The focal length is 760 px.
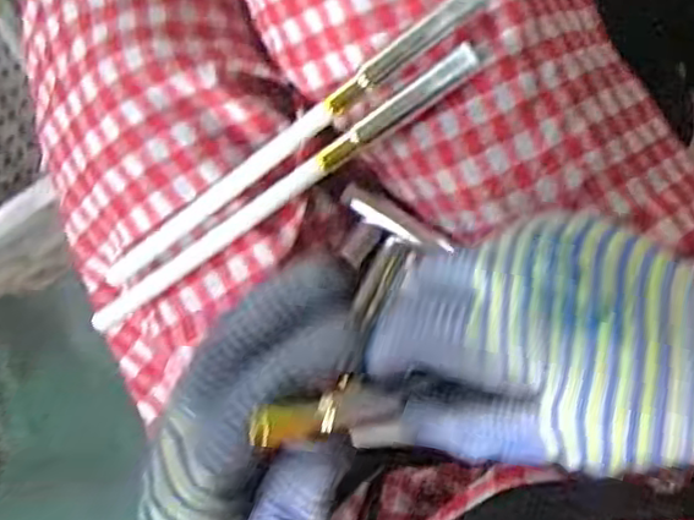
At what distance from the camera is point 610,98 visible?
14.17 inches

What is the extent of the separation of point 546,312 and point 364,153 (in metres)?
0.17

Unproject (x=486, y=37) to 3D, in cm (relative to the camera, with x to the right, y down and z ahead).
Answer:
(6.5, -10.4, 34.1)

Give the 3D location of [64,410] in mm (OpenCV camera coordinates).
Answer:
(-302, 158, 957)

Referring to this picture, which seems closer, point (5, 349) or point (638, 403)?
point (638, 403)

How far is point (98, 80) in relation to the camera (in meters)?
0.39

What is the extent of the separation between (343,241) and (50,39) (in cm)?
18.4

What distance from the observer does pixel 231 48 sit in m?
0.39

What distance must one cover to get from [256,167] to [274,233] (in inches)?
1.32

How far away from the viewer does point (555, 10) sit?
0.36 metres

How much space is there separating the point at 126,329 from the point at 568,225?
28.4 cm

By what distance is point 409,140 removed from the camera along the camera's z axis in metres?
0.36

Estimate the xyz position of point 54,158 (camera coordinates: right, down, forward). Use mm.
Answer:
(-147, -56, 427)

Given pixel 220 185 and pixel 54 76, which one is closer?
pixel 220 185

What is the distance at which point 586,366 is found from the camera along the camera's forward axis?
226 millimetres

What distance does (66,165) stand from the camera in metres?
0.41

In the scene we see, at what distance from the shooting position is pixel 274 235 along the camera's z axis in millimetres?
380

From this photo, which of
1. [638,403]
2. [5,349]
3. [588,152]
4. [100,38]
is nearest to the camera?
[638,403]

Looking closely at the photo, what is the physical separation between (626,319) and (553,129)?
14.1 centimetres

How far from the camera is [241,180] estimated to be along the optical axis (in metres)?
0.37

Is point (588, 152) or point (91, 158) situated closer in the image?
point (588, 152)

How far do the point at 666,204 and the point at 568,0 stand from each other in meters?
0.12

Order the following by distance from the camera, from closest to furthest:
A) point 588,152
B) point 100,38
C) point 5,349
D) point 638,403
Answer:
point 638,403, point 588,152, point 100,38, point 5,349
